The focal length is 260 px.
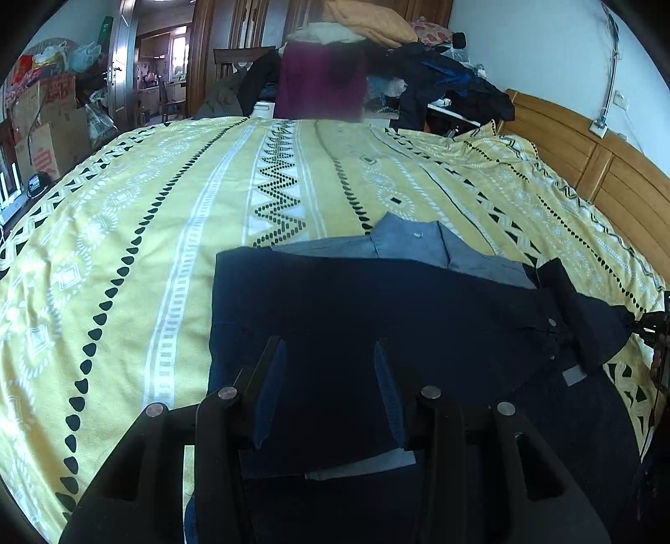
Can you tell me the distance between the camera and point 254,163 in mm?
486

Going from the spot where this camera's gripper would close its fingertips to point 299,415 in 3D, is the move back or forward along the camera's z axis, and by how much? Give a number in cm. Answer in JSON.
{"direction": "forward", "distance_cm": 3.0}

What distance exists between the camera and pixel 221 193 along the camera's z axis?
14.83 inches

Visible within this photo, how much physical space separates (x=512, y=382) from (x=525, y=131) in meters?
1.438

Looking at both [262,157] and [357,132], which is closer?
[262,157]

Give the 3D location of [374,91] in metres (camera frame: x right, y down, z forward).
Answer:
(0.234, -1.077, 1.171)

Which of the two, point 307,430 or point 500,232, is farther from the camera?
point 500,232

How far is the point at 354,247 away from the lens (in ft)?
1.055

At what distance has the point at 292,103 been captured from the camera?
1107 millimetres

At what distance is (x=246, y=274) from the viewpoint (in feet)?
0.832

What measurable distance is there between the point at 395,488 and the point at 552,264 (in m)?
0.447

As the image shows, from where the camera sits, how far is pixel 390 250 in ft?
1.050

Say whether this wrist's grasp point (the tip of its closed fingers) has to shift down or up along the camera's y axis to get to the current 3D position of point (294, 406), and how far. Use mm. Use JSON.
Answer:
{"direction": "down", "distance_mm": 55}

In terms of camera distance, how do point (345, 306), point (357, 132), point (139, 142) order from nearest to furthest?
point (345, 306)
point (139, 142)
point (357, 132)

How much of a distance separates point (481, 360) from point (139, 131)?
1.208 metres

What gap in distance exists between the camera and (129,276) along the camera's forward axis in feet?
0.727

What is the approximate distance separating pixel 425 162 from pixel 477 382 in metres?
0.670

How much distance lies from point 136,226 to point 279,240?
21.7 cm

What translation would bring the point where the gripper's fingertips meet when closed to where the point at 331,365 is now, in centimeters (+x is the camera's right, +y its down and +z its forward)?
(-0.1, 3.3, 6.3)

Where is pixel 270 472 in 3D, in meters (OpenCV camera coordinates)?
(-0.039, 0.121, 0.125)

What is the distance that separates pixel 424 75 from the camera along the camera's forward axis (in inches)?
41.08

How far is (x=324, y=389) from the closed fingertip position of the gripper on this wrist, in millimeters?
67

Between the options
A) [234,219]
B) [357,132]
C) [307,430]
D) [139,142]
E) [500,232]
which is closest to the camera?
[307,430]

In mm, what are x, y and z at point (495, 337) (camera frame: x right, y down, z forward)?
(173, 62, 231)

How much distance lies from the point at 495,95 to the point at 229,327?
1.701 m

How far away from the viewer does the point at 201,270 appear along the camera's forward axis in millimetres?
253
